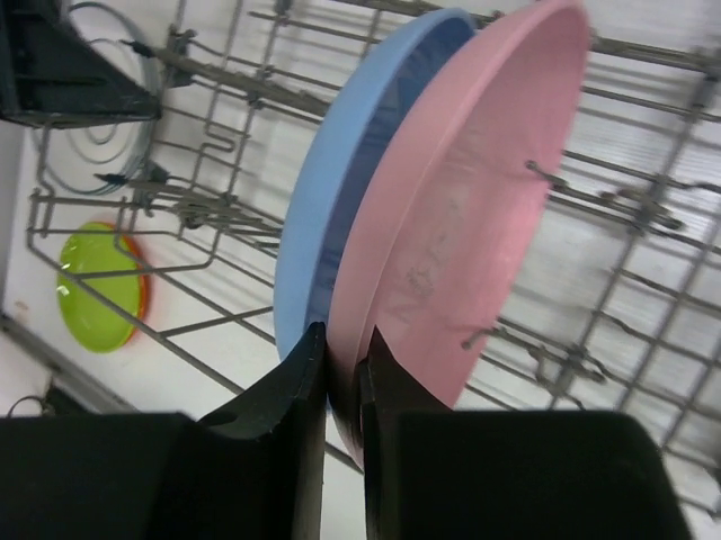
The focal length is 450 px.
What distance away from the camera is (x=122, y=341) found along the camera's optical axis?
0.499 metres

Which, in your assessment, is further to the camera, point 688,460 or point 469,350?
point 688,460

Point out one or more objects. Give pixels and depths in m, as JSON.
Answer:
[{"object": "light-blue plate", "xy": [321, 214], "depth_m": 0.126}]

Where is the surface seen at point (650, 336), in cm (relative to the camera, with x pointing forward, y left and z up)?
(28.6, -18.7, -4.2)

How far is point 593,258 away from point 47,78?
1.218 ft

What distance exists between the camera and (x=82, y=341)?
0.531m

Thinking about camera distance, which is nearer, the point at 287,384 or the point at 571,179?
the point at 287,384

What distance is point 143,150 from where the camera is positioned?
1.502 feet

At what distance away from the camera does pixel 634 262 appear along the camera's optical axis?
0.287 meters

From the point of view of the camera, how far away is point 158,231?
472mm

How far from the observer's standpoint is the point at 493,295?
25.5cm

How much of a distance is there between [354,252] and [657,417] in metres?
0.284

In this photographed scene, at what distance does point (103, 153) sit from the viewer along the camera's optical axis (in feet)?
1.588

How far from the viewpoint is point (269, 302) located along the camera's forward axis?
417 mm

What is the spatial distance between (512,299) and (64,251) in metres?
0.522

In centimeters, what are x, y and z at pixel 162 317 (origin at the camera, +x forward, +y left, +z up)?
(48.3, 21.8, -4.9)

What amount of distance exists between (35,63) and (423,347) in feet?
0.960

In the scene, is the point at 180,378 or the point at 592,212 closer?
the point at 592,212
